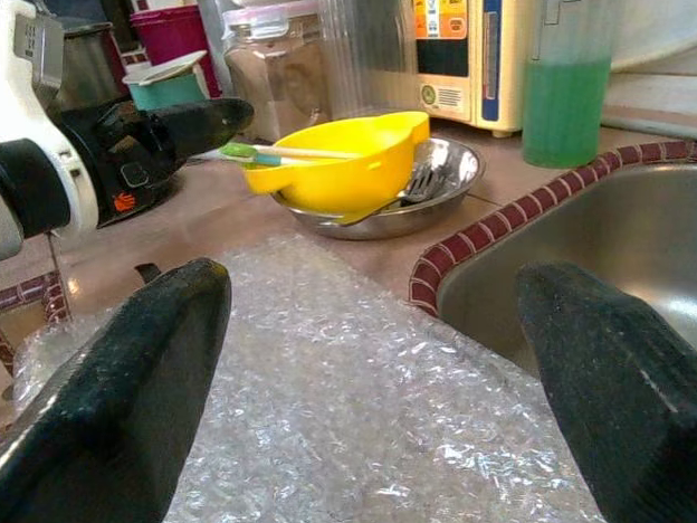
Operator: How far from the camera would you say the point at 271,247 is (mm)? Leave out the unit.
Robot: 297
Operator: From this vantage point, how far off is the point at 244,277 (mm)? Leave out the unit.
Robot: 266
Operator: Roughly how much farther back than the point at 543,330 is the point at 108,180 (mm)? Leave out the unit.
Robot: 141
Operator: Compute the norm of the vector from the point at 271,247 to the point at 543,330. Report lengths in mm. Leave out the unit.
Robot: 228
